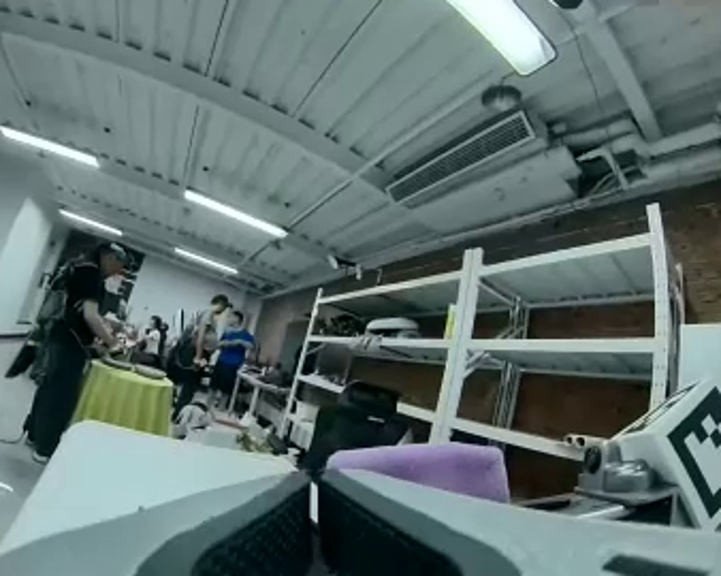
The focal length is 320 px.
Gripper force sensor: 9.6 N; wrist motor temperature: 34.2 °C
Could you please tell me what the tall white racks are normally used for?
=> They are normally used for storing and organising items.
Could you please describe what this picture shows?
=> The picture shows a workshop-like room with white metal shelves along a brick wall, several people gathered on the left, and long ceiling lights overhead, with parts of the gripper visible at the bottom.
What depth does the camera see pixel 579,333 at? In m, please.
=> 1.88 m
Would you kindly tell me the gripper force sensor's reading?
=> The gripper force sensor reads 9.6 N.
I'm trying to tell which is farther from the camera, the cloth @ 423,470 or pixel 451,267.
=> pixel 451,267
